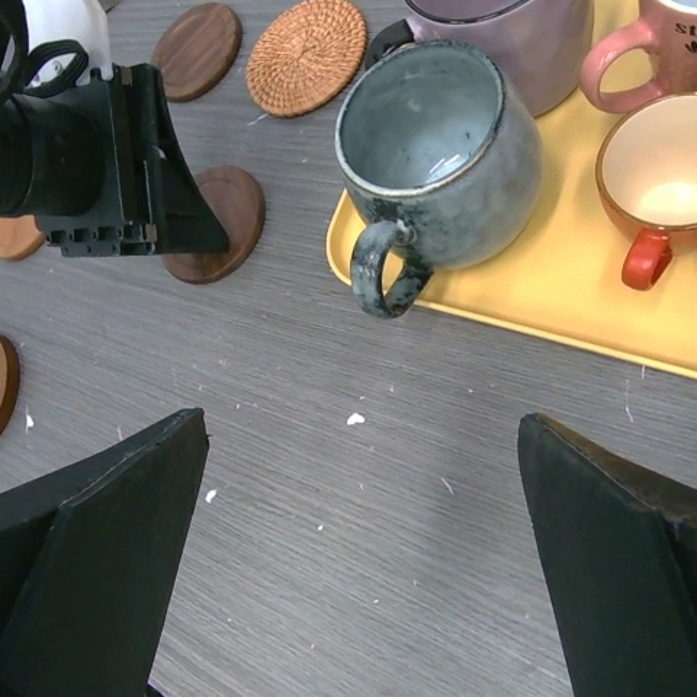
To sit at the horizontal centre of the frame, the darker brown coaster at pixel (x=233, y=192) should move right.
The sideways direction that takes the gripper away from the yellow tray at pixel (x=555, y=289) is left.
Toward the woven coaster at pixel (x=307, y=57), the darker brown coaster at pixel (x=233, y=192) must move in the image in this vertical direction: up.
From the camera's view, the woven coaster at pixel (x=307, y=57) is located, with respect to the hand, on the left.
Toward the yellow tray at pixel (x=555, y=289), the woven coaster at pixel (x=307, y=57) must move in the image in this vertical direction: down.
